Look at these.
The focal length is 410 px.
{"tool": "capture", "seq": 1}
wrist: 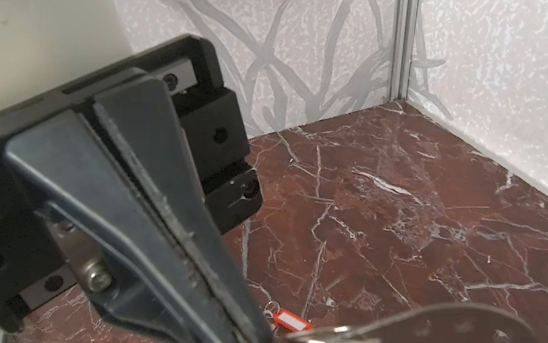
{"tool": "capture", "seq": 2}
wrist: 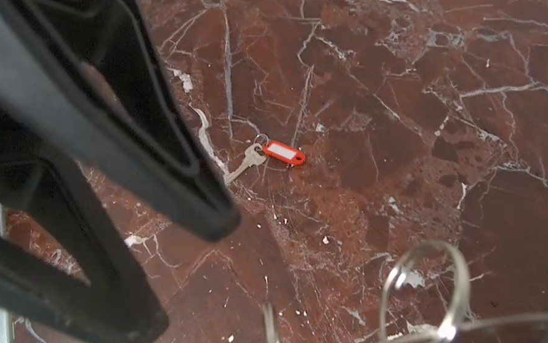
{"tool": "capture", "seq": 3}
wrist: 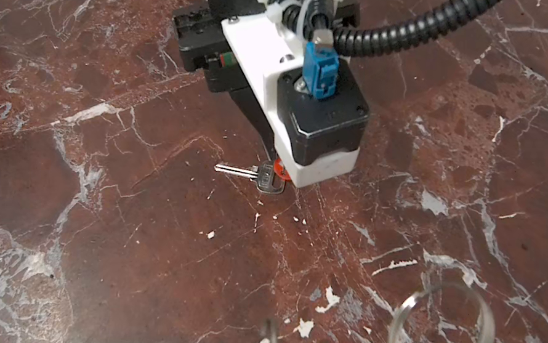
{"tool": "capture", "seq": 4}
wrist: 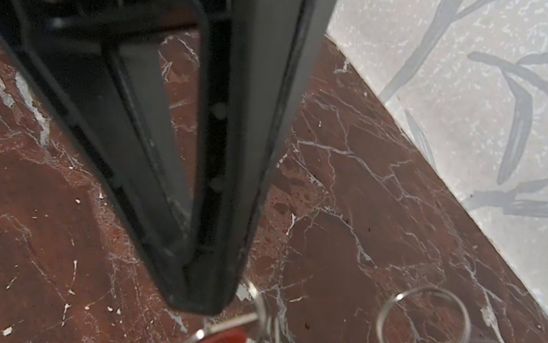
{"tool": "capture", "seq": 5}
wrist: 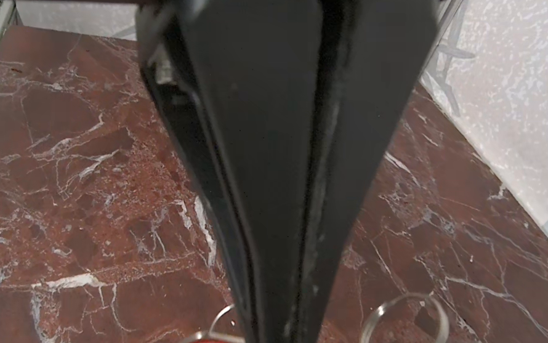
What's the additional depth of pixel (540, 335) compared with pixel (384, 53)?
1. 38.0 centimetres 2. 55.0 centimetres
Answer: 1
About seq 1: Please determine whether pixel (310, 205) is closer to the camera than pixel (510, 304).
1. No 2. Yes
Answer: 1
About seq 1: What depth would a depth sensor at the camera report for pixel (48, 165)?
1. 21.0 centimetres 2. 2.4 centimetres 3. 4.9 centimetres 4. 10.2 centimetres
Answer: 4
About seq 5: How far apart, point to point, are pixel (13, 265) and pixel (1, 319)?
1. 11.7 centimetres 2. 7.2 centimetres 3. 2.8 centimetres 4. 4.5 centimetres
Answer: 4
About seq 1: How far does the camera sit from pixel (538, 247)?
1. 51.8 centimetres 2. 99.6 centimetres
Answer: 1
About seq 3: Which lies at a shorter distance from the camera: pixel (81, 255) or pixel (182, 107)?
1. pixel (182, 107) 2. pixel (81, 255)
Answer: 2
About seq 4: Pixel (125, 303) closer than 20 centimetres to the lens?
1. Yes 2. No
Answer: 2
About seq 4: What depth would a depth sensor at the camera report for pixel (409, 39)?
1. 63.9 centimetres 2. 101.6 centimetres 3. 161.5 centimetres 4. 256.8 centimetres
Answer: 1
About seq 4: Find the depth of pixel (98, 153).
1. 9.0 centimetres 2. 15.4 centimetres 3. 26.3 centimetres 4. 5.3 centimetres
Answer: 1
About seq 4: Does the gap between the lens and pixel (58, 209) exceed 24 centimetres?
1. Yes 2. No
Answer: 1
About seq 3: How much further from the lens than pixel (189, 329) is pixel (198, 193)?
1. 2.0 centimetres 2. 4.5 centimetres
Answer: 2
